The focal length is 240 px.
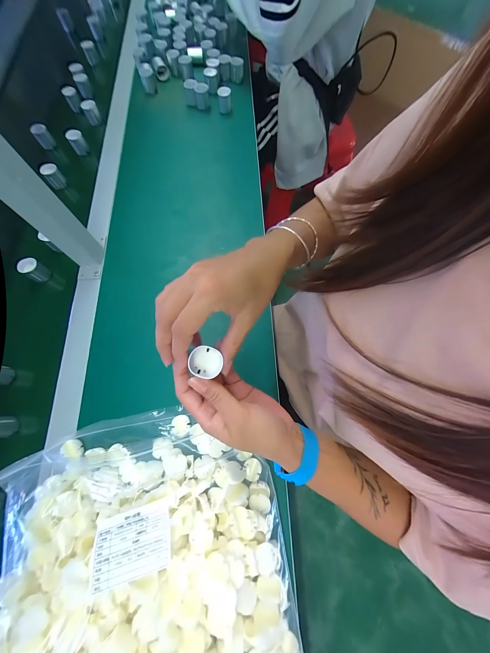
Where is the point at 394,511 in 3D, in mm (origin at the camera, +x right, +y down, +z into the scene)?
(152, 188, 244)

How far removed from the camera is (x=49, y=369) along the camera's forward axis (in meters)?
0.496

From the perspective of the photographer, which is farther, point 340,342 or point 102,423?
point 102,423

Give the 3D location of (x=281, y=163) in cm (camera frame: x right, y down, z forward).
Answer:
(13.1, -58.8, 86.8)

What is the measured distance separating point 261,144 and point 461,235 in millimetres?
864

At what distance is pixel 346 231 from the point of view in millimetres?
302

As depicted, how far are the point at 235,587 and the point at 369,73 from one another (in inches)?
46.16

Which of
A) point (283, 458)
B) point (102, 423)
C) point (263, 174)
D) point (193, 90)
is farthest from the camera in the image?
point (263, 174)

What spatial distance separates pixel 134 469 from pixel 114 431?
61 mm

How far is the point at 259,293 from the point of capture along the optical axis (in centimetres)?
20.0

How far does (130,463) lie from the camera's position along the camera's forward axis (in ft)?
1.065

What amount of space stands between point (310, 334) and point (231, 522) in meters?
0.251

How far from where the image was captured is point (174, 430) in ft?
1.103

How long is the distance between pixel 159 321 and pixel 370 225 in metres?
0.193

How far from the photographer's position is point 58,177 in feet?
1.631

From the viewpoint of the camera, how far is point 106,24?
2.472ft

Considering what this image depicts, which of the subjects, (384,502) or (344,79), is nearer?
(384,502)

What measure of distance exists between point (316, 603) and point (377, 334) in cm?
124.8

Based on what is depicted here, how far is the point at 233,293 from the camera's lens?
0.183 meters

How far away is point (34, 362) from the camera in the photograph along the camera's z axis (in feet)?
1.584

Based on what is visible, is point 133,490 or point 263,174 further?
point 263,174

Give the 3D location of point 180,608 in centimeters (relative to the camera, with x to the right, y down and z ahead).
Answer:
(-6.4, 27.9, 23.7)

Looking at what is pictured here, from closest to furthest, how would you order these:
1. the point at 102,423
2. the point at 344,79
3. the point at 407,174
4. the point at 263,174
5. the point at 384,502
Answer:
the point at 407,174 < the point at 384,502 < the point at 102,423 < the point at 344,79 < the point at 263,174
